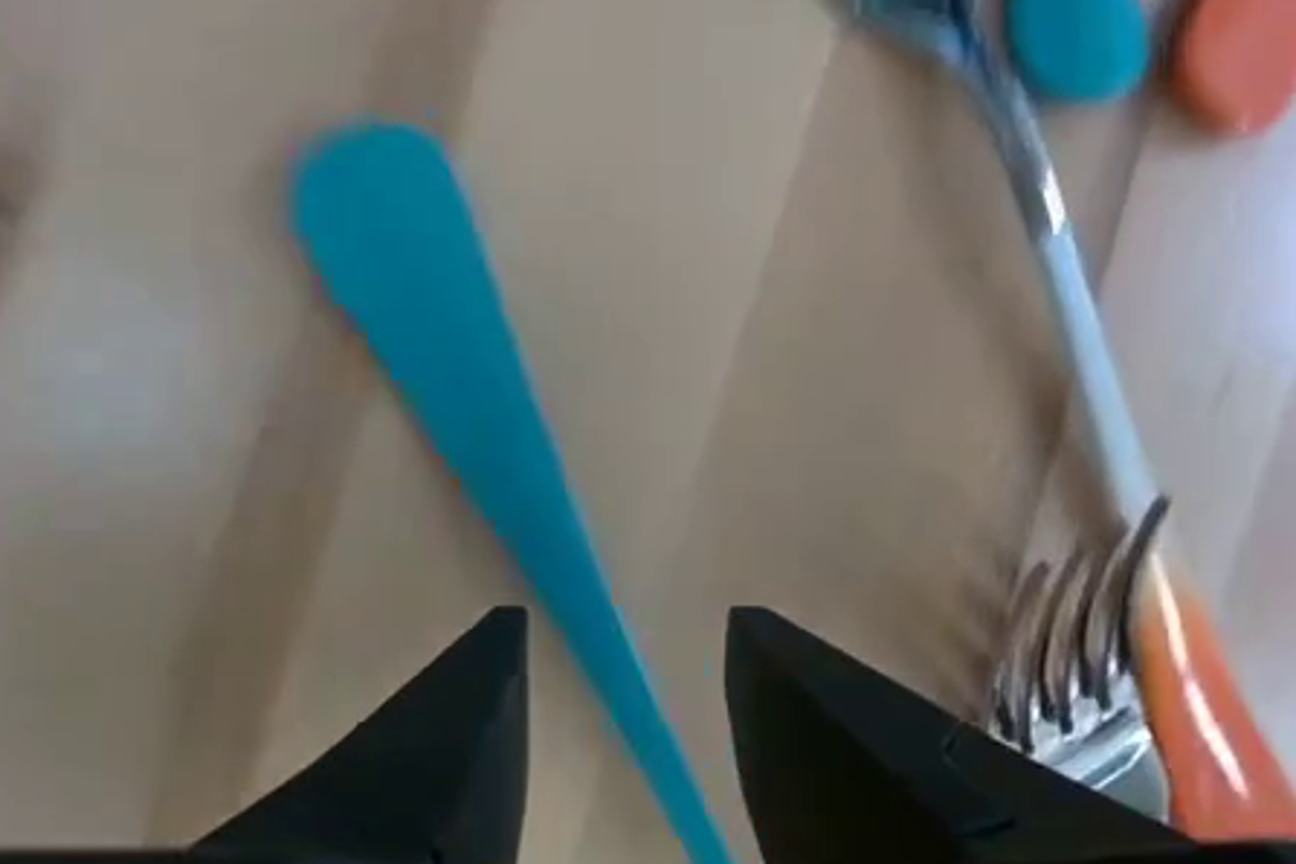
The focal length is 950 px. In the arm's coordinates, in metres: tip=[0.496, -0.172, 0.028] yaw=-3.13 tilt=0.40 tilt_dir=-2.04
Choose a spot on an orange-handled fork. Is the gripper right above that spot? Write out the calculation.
Orange-handled fork: at (1146, 691)
Spot straight below the gripper: (612, 636)
Error right in the image ≈ 0.084 m
Error up in the image ≈ -0.011 m
Image right, in the arm's axes = (cos(yaw), sin(yaw)) = (cos(-3.13), sin(-3.13)) = (-1.000, -0.012)
Image up, in the arm's axes = (-sin(yaw), cos(yaw)) = (0.012, -1.000)
Move = error right × image right + error up × image up = 0.084 × (-1.000, -0.012) + (-0.011) × (0.012, -1.000) = (-0.084, 0.010) m
Target = tip + move = (0.496, -0.172) + (-0.084, 0.010) = (0.412, -0.162) m
Distance to move = √((-0.084)² + 0.010²) = 0.085 m
Lined up (within 0.02 m)? 0.085 ≥ 0.02, so no
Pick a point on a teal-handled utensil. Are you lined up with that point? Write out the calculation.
Teal-handled utensil: at (511, 503)
Spot straight below the gripper: (612, 636)
Error right in the image ≈ -0.014 m
Error up in the image ≈ 0.018 m
Image right, in the arm's axes = (cos(yaw), sin(yaw)) = (cos(-3.13), sin(-3.13)) = (-1.000, -0.012)
Image up, in the arm's axes = (-sin(yaw), cos(yaw)) = (0.012, -1.000)
Move = error right × image right + error up × image up = -0.014 × (-1.000, -0.012) + 0.018 × (0.012, -1.000) = (0.014, -0.018) m
Target = tip + move = (0.496, -0.172) + (0.014, -0.018) = (0.510, -0.190) m
Distance to move = √(0.014² + (-0.018)²) = 0.023 m
Lined up (within 0.02 m)? 0.023 ≥ 0.02, so no
